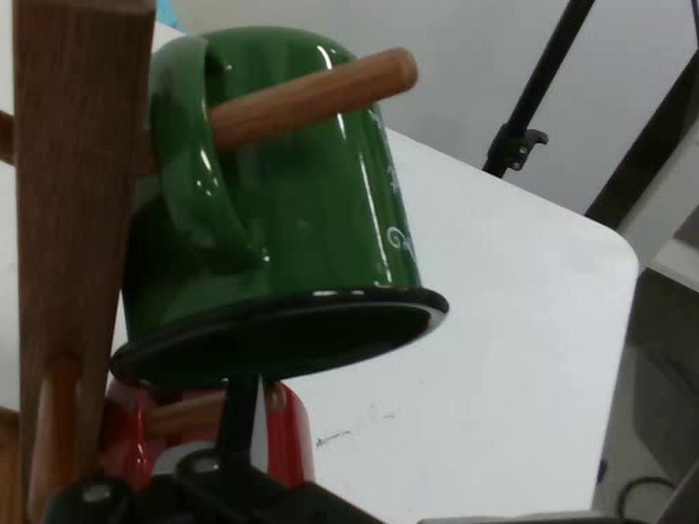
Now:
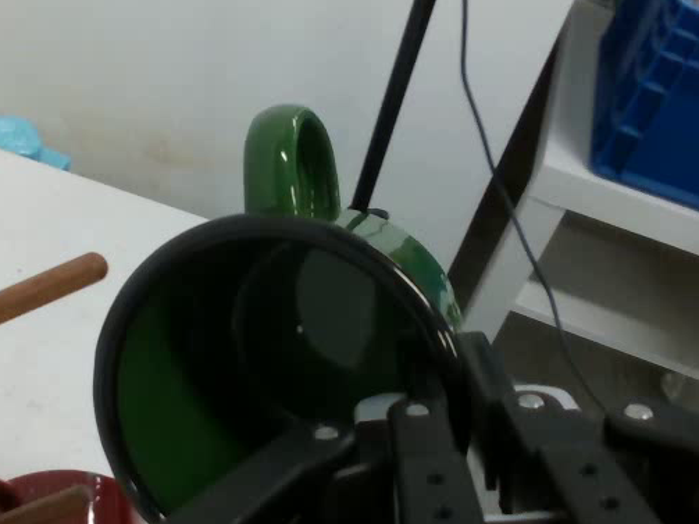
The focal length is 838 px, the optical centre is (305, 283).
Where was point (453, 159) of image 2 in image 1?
[613, 90]
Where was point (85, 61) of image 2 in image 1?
out of view
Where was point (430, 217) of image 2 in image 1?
[572, 155]
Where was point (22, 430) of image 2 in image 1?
hidden
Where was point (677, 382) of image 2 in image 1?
out of view
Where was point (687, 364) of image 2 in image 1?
out of view
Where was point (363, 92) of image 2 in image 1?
[523, 4]
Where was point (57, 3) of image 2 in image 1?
out of view
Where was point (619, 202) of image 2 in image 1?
out of view
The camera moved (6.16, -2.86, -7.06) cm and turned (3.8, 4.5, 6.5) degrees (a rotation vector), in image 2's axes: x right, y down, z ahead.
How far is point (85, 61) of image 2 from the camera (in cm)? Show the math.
Match in image 1: out of view, so can't triangulate
Estimated depth ≈ 111.1 cm
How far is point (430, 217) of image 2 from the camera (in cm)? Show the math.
Match in image 1: (572, 155)
Lens distortion: small
Corrected for the turn = (572, 155) rotated by (-3.8, -4.5, -6.5) degrees = (487, 189)
Disparity in x = 487 - 430 = 57 px
Pixels from centre = 487 - 305 = 182 px
Depth = (focal length * move right - pixels from centre * move ahead) / disparity = (838 * 6.16 - 182 * (-7.06)) / 57 = (5162.08 - (-1284.92)) / 57 = 6447 / 57 = 113.1 cm
